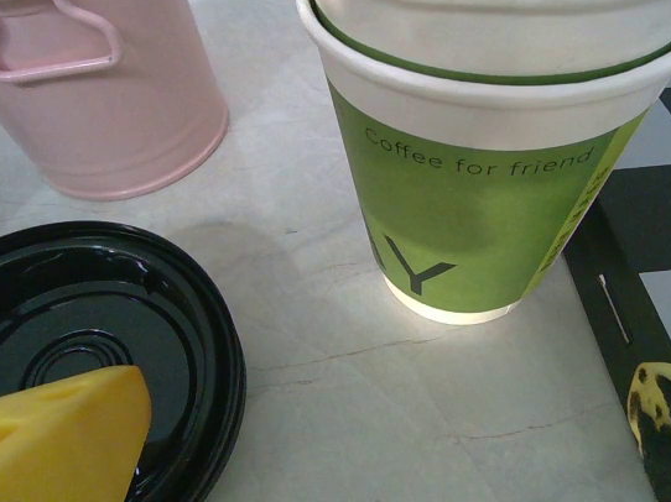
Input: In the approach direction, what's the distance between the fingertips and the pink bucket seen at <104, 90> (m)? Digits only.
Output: 0.110
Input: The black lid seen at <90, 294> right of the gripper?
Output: no
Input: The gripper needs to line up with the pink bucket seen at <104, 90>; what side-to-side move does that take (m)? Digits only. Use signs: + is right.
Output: -0.103
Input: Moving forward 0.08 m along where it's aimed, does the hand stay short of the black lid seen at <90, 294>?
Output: no
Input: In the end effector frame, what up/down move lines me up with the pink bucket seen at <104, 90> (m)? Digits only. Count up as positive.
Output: 0.032
